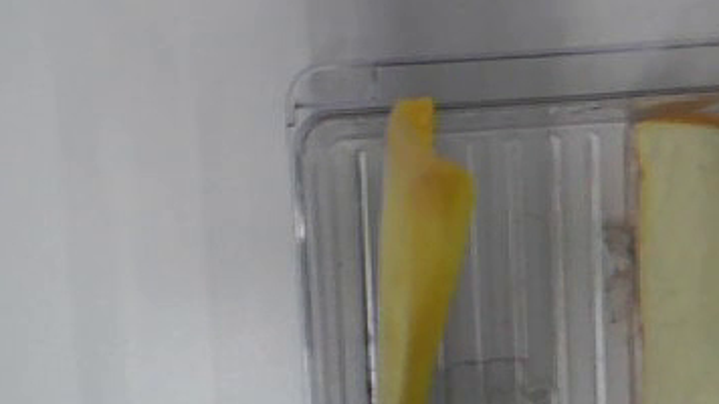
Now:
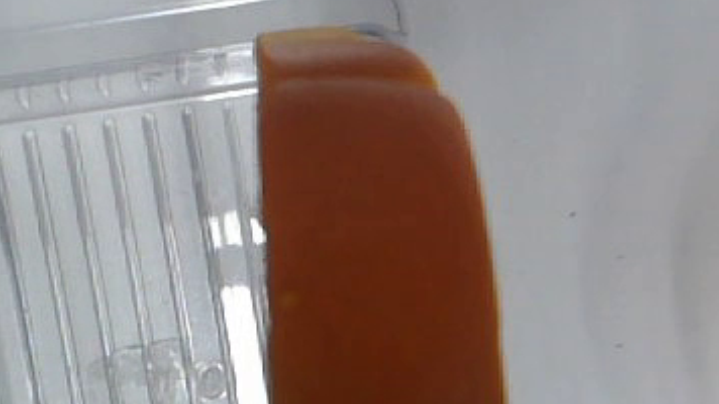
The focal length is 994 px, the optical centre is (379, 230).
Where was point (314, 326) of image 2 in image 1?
moved
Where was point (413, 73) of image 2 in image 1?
moved
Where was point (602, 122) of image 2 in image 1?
out of view
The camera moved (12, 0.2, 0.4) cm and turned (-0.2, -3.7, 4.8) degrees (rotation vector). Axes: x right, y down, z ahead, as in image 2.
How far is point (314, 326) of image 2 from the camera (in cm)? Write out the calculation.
In image 1: it moved, so can't triangulate
Depth ≈ 7.7 cm
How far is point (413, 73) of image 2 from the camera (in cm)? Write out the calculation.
In image 1: it moved, so can't triangulate
Depth ≈ 10.1 cm
